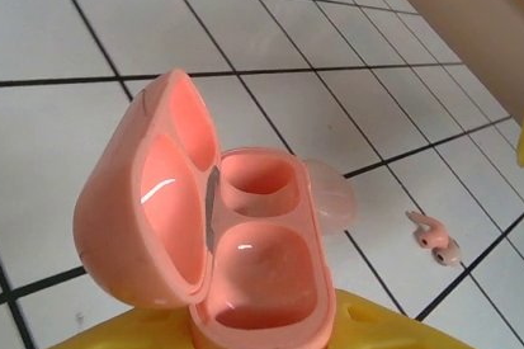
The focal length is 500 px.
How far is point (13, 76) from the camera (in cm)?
24.5
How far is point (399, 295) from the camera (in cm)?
30.5
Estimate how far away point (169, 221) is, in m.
0.074
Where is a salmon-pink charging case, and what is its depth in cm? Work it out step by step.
Location: (183, 223)
Edges: (104, 150), (331, 323)
Apparent size = √((331 − 104)² + (323 − 150)²) = 285 px
True size ≈ 4.1 cm
Distance = focal length × true size ÷ apparent size = 500 × 4.1 ÷ 285 = 7.2 cm
